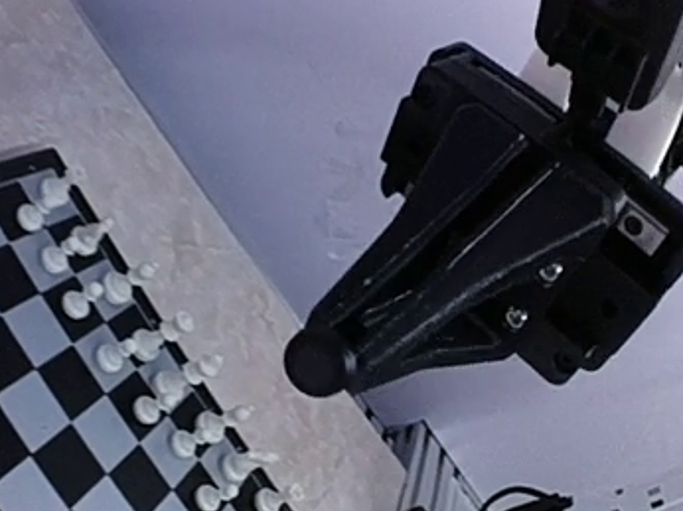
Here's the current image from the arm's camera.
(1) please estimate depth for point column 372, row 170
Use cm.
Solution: 61.0 centimeters.
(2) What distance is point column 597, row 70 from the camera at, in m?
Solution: 0.158 meters.
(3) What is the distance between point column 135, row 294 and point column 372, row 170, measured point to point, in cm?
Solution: 27.2 centimeters.
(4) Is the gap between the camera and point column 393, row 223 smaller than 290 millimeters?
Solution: Yep.
